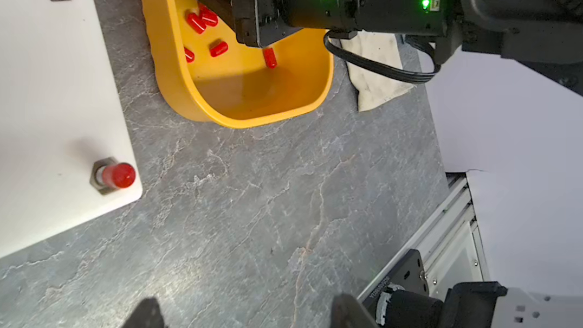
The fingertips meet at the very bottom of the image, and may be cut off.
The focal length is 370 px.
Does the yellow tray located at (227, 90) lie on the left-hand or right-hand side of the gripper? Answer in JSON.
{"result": "left"}
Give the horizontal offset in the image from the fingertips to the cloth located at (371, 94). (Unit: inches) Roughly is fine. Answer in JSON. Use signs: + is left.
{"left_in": -7}
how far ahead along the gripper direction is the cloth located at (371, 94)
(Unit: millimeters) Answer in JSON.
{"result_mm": 377}
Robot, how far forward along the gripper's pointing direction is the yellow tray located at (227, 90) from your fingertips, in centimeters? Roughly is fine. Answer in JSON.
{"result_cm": 25}
